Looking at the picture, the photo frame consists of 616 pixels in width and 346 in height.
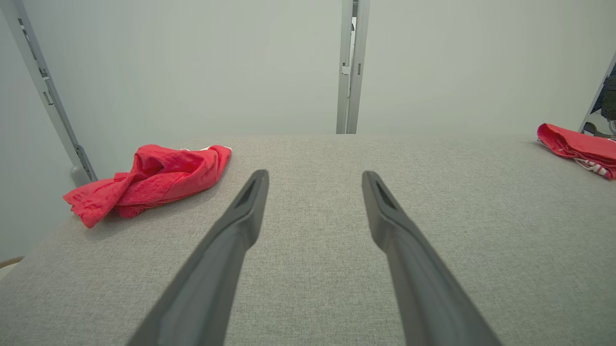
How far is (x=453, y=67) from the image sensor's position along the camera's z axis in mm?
795

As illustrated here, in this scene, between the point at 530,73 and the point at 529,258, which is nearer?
the point at 529,258

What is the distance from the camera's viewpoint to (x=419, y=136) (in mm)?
545

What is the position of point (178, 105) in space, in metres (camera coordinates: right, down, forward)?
(-0.460, -0.212, 0.824)

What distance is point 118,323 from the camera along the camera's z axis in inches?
7.75

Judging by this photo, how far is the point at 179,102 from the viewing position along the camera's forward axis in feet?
2.689

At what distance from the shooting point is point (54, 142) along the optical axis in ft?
2.070

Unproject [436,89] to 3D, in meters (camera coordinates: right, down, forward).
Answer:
(0.458, -0.270, 0.829)

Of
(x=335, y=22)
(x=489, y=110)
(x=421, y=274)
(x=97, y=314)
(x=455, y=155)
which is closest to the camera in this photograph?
(x=421, y=274)

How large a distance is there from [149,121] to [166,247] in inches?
30.13

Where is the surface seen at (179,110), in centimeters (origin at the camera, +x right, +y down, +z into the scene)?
(-46.2, -19.4, 83.4)

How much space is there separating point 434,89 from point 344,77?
32.7 cm

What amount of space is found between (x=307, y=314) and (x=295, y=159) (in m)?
0.266

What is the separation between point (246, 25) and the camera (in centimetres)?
71.7

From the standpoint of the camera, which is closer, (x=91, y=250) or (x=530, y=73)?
(x=91, y=250)

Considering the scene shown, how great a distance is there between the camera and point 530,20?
72.9 centimetres

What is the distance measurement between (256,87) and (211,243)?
80.7 cm

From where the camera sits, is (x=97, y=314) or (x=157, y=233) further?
(x=157, y=233)

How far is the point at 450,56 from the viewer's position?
0.778 meters

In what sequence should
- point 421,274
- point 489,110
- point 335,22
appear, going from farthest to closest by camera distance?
1. point 489,110
2. point 335,22
3. point 421,274

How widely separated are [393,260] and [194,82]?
0.883 metres

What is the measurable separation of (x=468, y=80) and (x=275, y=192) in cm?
85.0

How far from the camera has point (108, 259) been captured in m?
0.248
